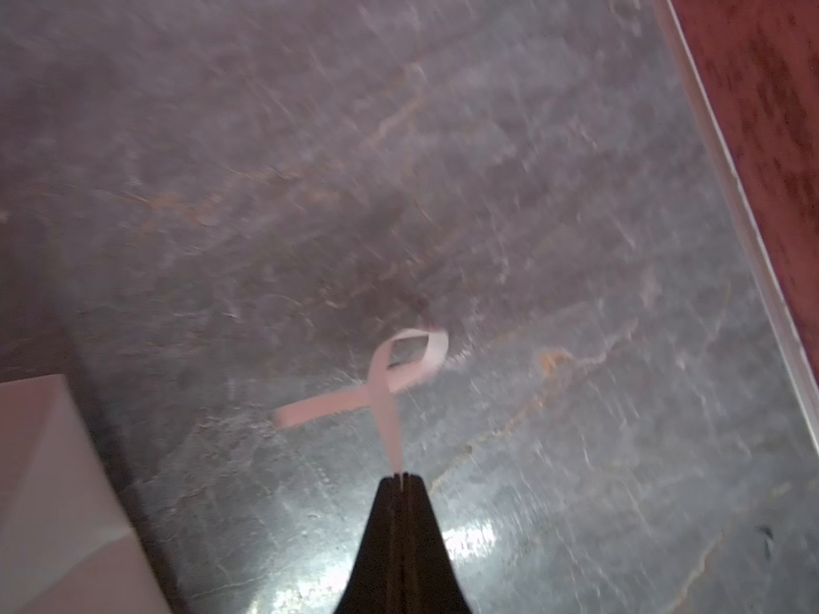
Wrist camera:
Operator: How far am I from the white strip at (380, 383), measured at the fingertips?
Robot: 112 millimeters.
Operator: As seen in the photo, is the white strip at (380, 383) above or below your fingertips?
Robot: Above.
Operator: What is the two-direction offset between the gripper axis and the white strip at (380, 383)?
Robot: Left by 12 millimeters / down by 45 millimeters.
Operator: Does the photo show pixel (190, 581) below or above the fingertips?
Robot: Below.
